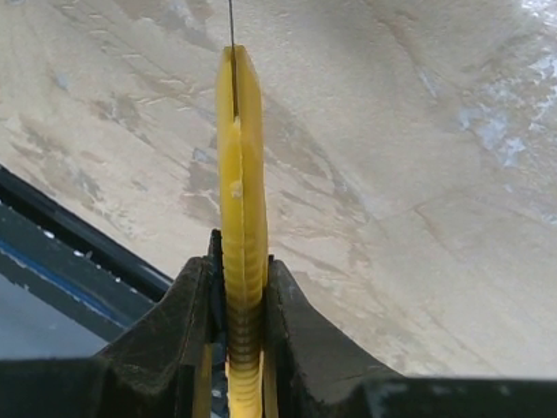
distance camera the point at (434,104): It's about 7 inches away.
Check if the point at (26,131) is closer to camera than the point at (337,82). no
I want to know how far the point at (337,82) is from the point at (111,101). Around 4 inches, point to point.
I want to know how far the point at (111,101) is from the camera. Close to 10 inches.
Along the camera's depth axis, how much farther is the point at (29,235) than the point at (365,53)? 8 inches.
